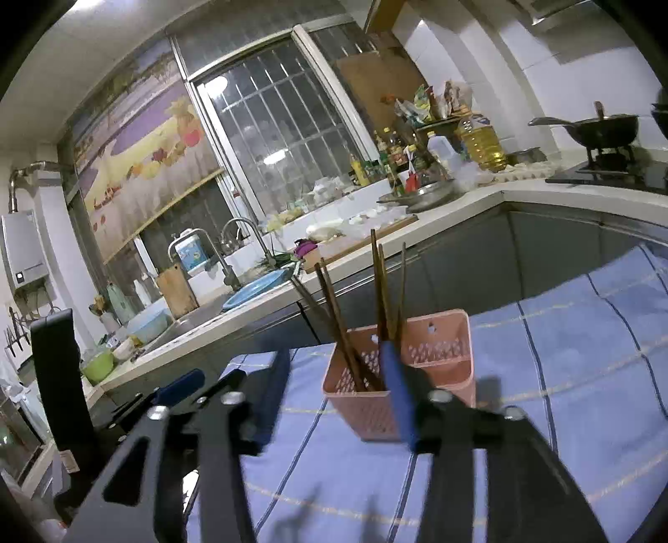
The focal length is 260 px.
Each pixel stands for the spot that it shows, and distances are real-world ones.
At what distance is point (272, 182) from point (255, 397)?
1.413 metres

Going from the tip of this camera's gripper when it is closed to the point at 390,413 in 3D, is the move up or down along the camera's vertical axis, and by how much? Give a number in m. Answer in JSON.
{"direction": "down", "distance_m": 0.098}

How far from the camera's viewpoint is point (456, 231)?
706 millimetres

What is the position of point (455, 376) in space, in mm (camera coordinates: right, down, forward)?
(126, 97, 239)

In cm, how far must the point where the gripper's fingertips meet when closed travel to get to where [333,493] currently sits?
23.5

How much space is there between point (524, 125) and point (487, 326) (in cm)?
104.3

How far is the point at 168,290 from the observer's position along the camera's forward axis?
1.178m

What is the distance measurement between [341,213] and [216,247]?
0.626 meters

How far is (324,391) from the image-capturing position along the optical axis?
269mm

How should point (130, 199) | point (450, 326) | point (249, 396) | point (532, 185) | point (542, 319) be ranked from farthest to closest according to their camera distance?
1. point (130, 199)
2. point (532, 185)
3. point (542, 319)
4. point (450, 326)
5. point (249, 396)

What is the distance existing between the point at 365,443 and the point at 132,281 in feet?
5.342

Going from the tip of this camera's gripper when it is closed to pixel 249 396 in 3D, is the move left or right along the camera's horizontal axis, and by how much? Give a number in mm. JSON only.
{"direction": "left", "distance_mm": 30}

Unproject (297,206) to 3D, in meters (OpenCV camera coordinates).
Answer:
(-0.201, -0.402, 1.257)

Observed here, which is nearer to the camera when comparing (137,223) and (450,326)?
(450,326)

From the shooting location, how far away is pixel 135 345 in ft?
3.332

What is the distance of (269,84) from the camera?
115.8cm

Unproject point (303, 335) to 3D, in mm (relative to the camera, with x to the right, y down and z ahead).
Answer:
(-99, 149, 753)

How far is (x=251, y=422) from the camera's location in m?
0.066

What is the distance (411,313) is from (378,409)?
0.553 m

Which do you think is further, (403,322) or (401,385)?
(403,322)

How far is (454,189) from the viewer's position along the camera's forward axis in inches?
33.02

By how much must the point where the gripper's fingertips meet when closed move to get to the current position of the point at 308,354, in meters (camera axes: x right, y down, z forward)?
(-0.061, 0.113, 0.408)

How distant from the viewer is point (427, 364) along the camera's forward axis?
250mm

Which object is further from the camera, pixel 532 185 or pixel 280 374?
pixel 532 185

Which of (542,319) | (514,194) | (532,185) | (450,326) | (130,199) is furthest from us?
(130,199)

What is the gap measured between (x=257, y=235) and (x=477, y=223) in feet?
2.831

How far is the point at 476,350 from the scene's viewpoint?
0.342 m
